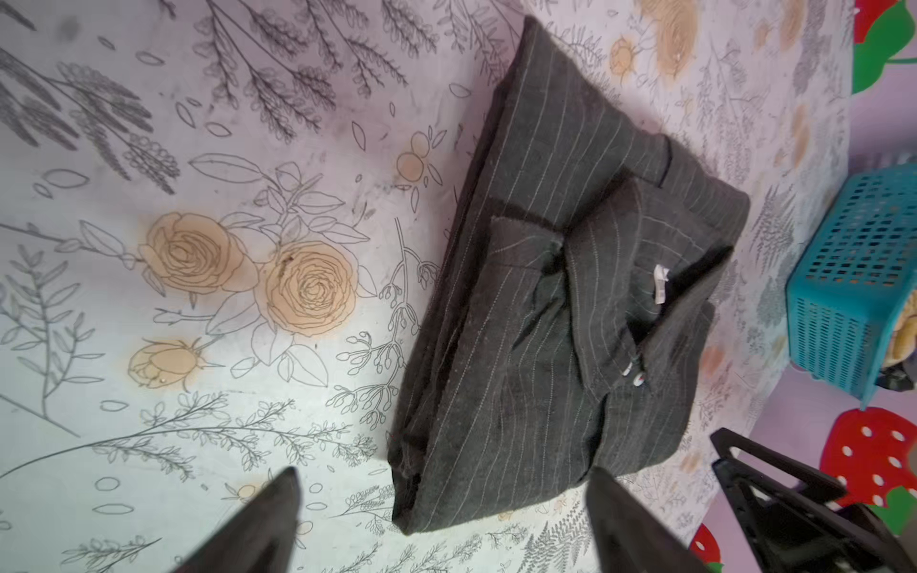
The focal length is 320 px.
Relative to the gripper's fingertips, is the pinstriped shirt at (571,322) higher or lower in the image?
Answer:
Higher.
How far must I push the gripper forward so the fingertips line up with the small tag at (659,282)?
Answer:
About 12.0 cm.
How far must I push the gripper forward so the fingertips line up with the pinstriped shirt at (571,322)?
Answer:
About 9.1 cm.
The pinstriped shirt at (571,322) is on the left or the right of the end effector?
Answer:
Right.
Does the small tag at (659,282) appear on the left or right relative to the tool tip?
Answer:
Right.
